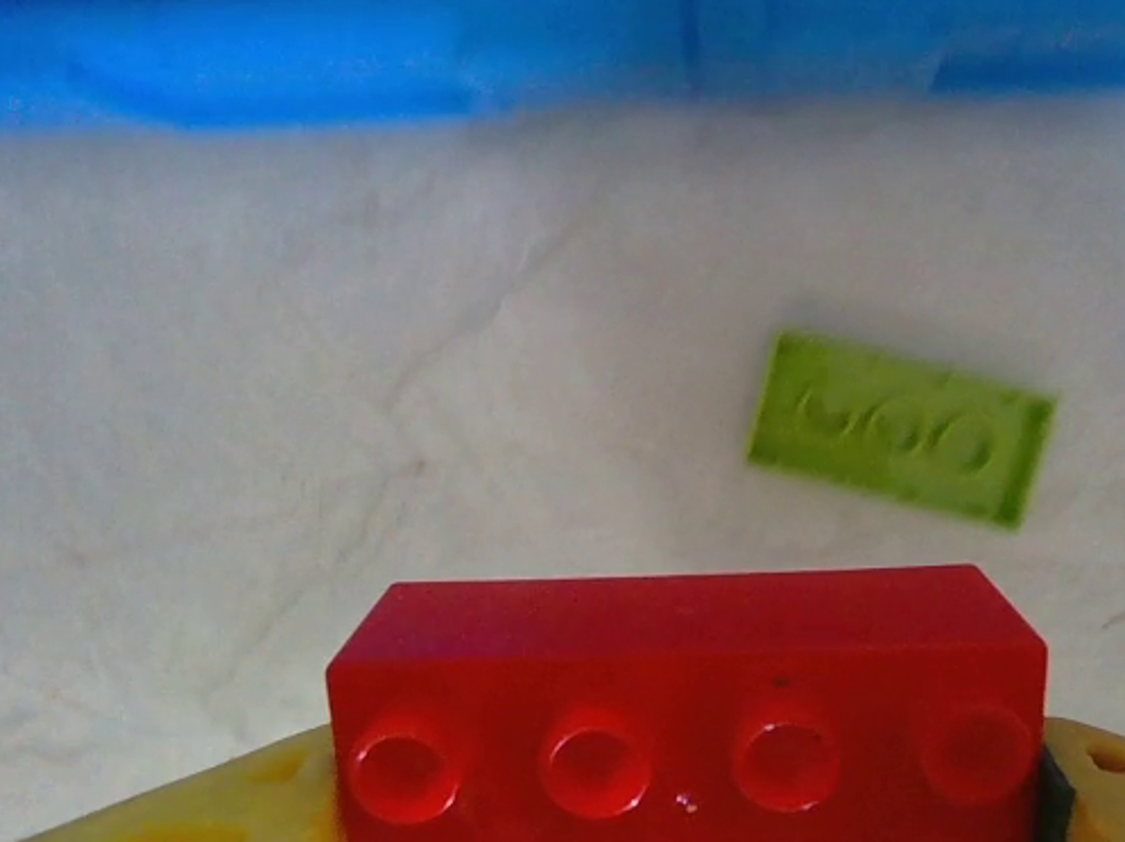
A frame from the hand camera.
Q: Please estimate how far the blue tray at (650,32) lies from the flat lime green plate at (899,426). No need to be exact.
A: approx 10 cm
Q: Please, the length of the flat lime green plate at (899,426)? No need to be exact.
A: It's about 6 cm long.
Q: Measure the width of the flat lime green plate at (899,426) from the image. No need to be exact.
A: Looks like 3 cm.
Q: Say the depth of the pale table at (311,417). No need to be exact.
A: It's roughly 22 cm from the lens.
